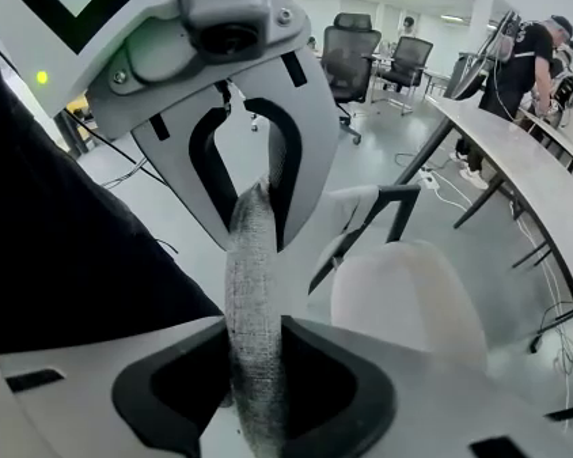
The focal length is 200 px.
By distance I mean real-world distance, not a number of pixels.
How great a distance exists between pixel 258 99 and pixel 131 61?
0.061 m

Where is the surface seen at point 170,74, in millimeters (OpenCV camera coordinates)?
(-47, -66, 65)

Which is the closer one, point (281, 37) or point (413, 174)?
point (281, 37)

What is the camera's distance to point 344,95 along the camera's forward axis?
1.387m

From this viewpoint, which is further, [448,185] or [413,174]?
[448,185]

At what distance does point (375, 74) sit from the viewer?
2262mm

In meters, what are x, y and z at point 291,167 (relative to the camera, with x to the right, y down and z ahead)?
(0.003, -0.034, 0.110)

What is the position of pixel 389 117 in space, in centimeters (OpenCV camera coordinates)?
(130.2, -135.4, 225.2)

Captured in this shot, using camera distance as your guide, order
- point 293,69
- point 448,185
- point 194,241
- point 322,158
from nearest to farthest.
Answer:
point 293,69 < point 322,158 < point 194,241 < point 448,185

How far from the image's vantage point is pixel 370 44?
4.413 ft

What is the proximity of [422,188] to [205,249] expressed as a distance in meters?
1.593

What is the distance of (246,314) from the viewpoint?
3.68 inches

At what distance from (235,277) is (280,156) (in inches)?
2.91

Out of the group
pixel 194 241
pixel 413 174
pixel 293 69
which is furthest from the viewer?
pixel 194 241

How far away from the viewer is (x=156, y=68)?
2.41 inches

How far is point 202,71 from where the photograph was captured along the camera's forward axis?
0.071 m

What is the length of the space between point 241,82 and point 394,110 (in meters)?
3.201

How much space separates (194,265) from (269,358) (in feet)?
3.727

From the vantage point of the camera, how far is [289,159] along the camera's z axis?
0.358 feet

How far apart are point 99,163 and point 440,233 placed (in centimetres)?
312.9

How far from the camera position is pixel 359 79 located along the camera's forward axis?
4.832ft

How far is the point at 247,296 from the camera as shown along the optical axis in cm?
9.7
